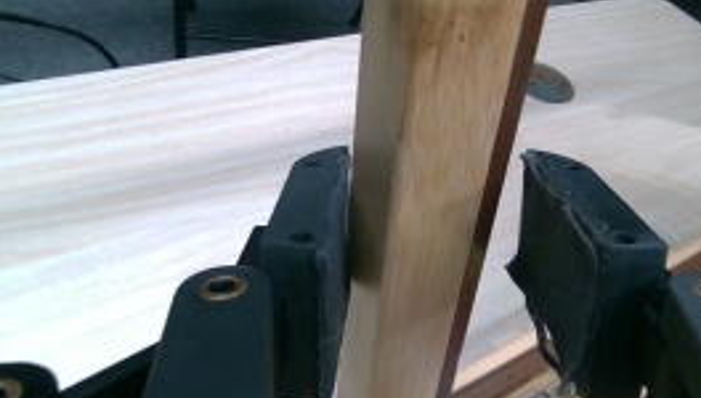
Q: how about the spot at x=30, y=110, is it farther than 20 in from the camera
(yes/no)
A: no
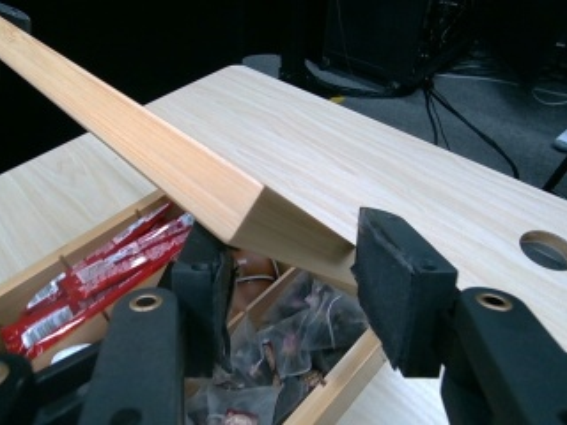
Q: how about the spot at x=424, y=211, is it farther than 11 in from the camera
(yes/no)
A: yes
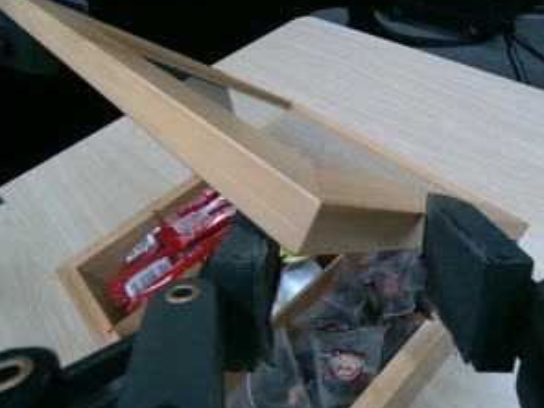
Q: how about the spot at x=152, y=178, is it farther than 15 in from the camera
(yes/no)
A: yes
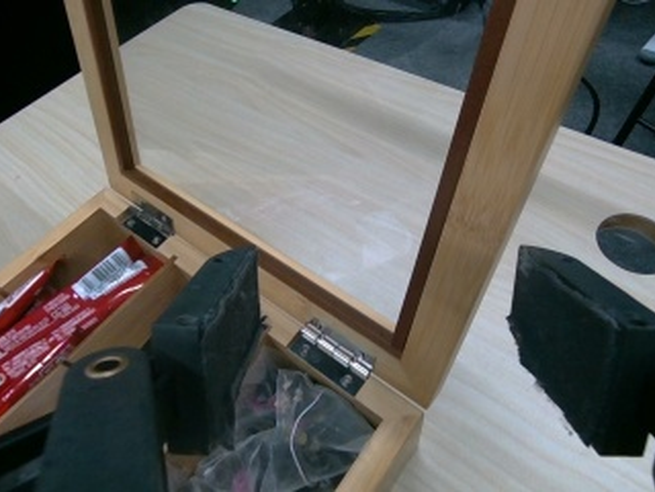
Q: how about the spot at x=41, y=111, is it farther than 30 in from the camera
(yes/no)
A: no
